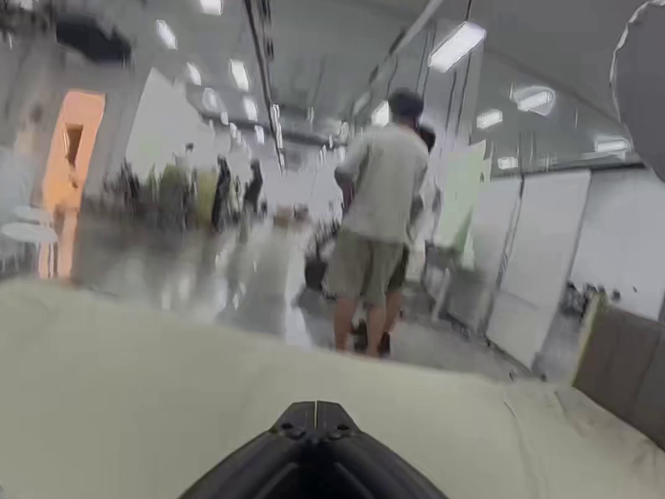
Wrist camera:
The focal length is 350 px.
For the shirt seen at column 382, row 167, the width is 0.5 m.
